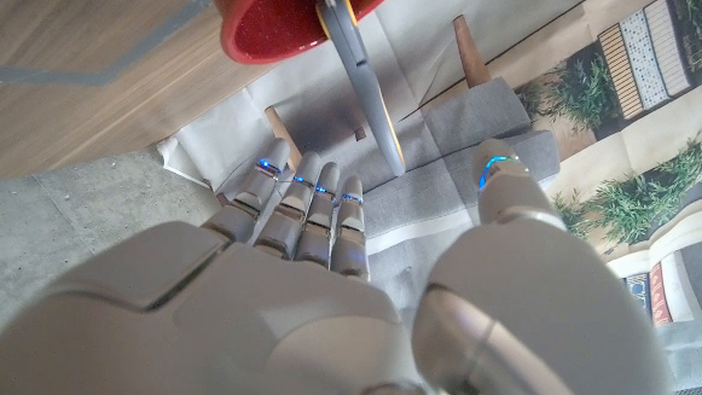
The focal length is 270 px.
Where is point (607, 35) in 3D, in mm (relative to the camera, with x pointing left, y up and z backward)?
(-360, 210, -369)

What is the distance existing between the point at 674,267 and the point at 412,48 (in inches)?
23.69

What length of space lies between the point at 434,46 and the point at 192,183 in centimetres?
57.4

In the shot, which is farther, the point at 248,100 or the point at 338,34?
the point at 248,100

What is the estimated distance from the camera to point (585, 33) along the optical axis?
37.0cm

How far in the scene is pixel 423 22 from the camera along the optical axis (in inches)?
16.80

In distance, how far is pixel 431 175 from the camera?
484 millimetres

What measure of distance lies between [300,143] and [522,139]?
391 millimetres

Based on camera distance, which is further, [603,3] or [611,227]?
[611,227]

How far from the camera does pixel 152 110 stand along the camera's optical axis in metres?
0.375

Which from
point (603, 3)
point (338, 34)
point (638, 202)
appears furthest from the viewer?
point (638, 202)

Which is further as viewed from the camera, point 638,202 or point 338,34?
point 638,202

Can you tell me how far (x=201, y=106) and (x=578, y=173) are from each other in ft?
2.063

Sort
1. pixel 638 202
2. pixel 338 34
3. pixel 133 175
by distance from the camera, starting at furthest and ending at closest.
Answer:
pixel 133 175
pixel 638 202
pixel 338 34

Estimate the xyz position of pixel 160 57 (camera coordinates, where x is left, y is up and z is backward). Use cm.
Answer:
(18.1, 12.3, -26.2)

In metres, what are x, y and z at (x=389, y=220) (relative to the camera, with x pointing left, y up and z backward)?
(-0.078, -0.043, -0.534)

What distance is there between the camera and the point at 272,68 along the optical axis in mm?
476

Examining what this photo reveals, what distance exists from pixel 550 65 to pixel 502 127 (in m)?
0.097

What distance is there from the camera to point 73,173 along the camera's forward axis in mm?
414

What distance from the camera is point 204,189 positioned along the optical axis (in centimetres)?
63.7

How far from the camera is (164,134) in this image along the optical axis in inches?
20.62

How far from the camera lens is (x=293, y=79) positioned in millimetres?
489

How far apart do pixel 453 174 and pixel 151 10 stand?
16.99 inches
